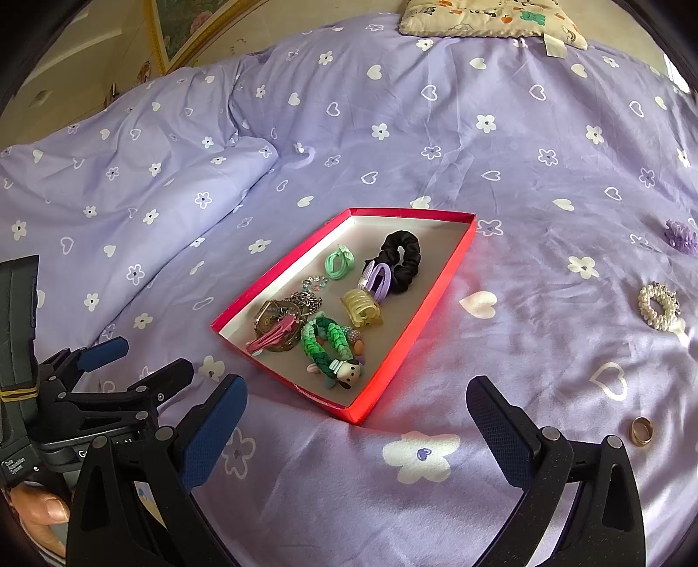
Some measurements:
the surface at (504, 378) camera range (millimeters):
164
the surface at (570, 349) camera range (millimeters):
162
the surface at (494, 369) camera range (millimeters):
173
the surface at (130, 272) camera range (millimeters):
437
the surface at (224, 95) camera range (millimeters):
647
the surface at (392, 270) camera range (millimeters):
287
